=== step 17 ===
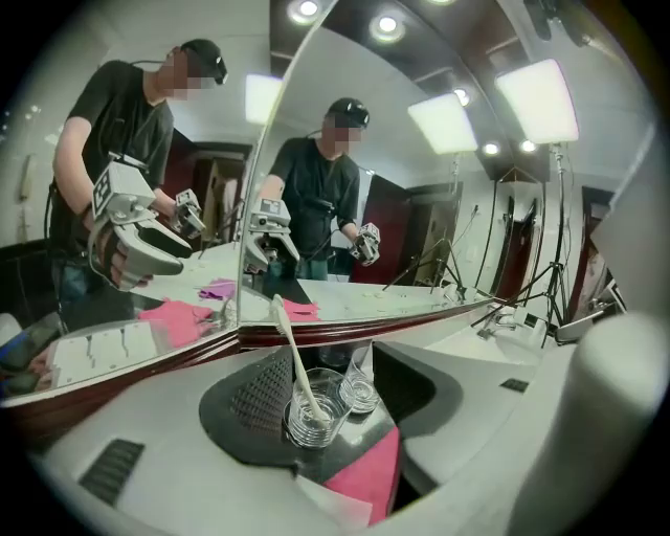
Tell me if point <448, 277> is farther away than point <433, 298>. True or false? true
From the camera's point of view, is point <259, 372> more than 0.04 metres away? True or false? true
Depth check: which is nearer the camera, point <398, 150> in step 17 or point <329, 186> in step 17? point <329, 186> in step 17
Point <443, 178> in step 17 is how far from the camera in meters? 1.59
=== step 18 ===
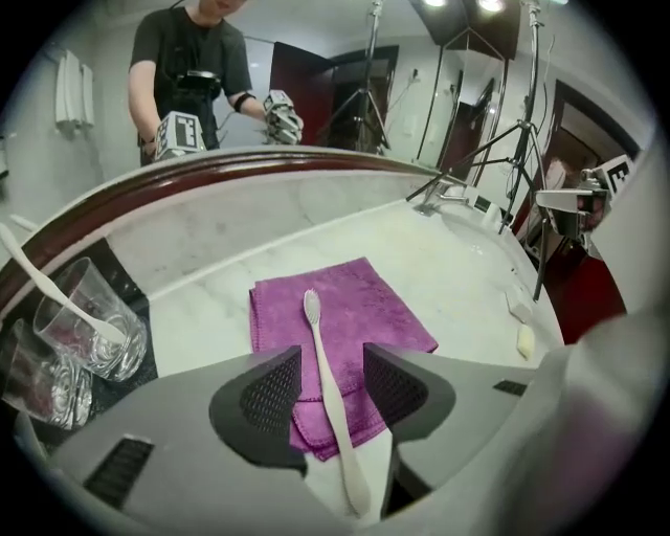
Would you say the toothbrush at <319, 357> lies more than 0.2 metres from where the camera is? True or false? false
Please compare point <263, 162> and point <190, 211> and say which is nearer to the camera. point <190, 211>
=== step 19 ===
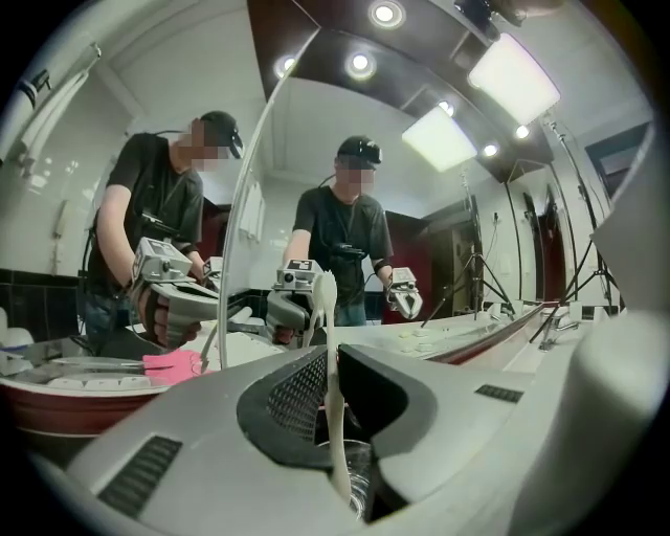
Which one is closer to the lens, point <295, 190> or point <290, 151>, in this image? point <290, 151>
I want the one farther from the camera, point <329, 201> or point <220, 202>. point <220, 202>
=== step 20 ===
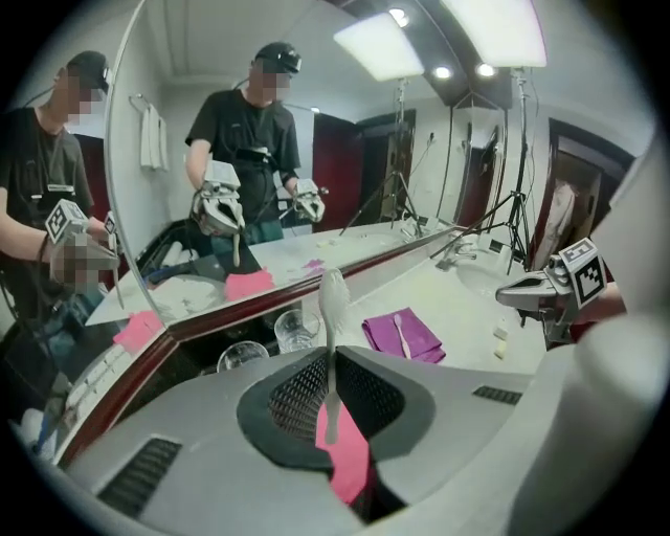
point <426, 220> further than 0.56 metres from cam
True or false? true
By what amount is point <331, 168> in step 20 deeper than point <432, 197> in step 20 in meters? 0.37
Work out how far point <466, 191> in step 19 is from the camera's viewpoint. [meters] 0.75
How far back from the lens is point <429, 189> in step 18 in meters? 0.50
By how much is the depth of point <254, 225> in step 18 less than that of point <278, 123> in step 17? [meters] 1.03
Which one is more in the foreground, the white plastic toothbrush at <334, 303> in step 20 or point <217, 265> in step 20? white plastic toothbrush at <334, 303> in step 20
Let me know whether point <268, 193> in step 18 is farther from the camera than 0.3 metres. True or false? false
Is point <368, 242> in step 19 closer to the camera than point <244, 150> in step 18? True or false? false
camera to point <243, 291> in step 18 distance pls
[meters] 0.16
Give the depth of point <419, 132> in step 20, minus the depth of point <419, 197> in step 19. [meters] -0.64
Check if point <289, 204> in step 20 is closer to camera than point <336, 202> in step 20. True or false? false
